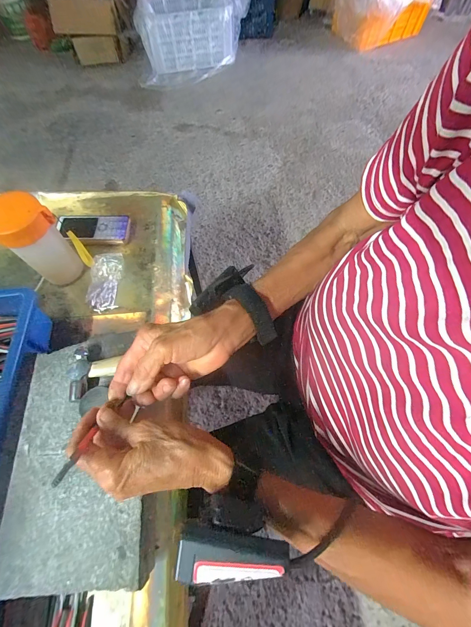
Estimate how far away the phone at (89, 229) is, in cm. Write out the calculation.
Edge pixels: (57, 228), (130, 228)
Actual size across the line of sight ≈ 12.7 cm
Size in the image = 130 - 57 = 73 px
Focal length ≈ 280 px
Distance from the camera = focal length × actual size / size in the image = 280 × 12.7 / 73 = 48.7 cm
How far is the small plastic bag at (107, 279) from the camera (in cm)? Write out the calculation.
Edge pixels: (109, 253), (100, 313)
Actual size across the line of sight ≈ 9.5 cm
Size in the image = √((109 - 100)² + (313 - 253)²) = 61 px
Distance from the camera = focal length × actual size / size in the image = 280 × 9.5 / 61 = 43.6 cm
